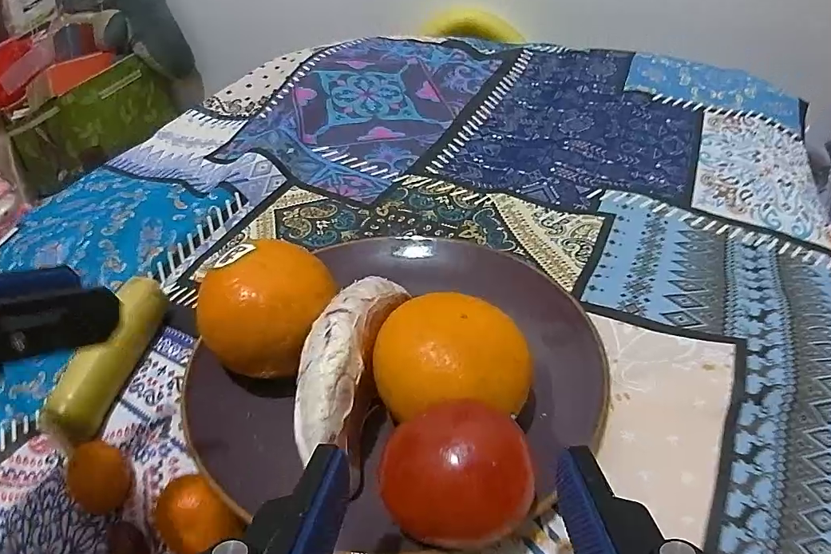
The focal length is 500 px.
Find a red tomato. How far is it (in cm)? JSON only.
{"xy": [457, 474], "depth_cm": 13.6}
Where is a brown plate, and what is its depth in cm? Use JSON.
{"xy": [239, 424], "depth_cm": 20.1}
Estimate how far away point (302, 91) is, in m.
0.411
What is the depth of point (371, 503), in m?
0.178
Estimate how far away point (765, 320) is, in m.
0.234
